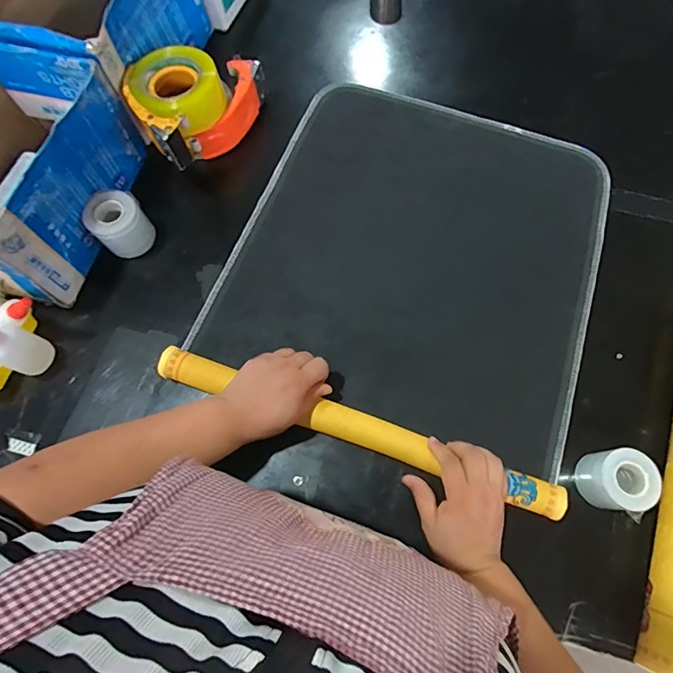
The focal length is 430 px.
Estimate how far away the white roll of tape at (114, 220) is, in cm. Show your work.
Edge pixels: (93, 195), (149, 251)
Real size ≈ 10.8 cm
Size in pixels = √((149 - 93)² + (251 - 195)²) = 79 px
Distance = focal length · real size / size in pixels = 430 · 10.8 / 79 = 58.8 cm
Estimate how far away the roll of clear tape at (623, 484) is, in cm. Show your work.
Edge pixels: (573, 482), (662, 482)
Real size ≈ 10.2 cm
Size in pixels = 662 - 573 = 89 px
Distance = focal length · real size / size in pixels = 430 · 10.2 / 89 = 49.3 cm
